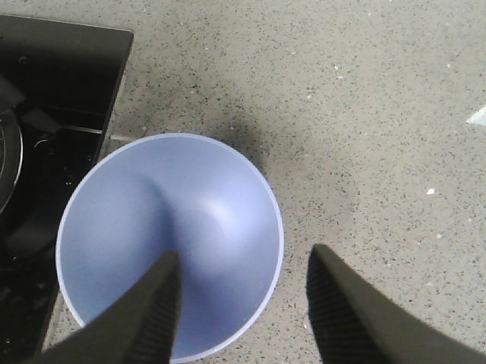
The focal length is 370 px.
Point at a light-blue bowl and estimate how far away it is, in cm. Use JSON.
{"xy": [183, 192], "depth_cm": 31.1}
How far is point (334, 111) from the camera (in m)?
0.346
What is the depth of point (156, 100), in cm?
35.5
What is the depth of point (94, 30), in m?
0.374
